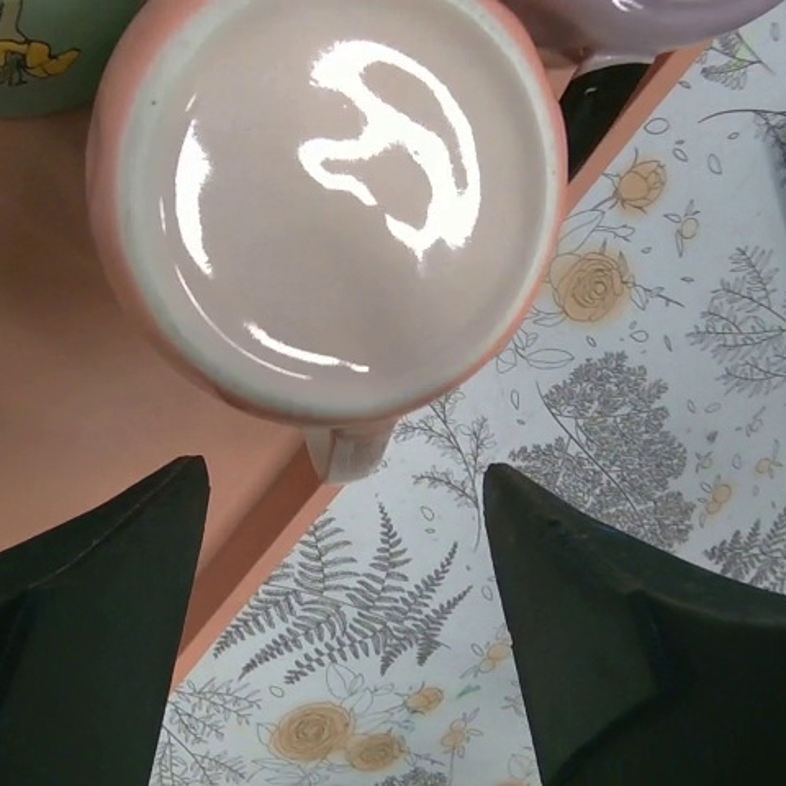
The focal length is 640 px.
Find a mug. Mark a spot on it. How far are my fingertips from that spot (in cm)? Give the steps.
Where the fingertips would meet: pixel (343, 476), depth ≈ 14.9 cm
Mug: pixel (326, 192), depth ≈ 9.9 cm
Ahead = object depth − fingertip depth = 9.9 − 14.9 = -5.0 cm
Right of the fingertips ≈ -0.2 cm
Down from the fingertips ≈ -5.0 cm
Straight-line distance = √(ahead² + right² + down²) = √((-5.0)² + (-0.2)² + (-5.0)²) = 7.1 cm
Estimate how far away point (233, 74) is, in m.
0.090
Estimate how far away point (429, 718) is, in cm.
32.4
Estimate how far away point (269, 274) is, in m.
0.102
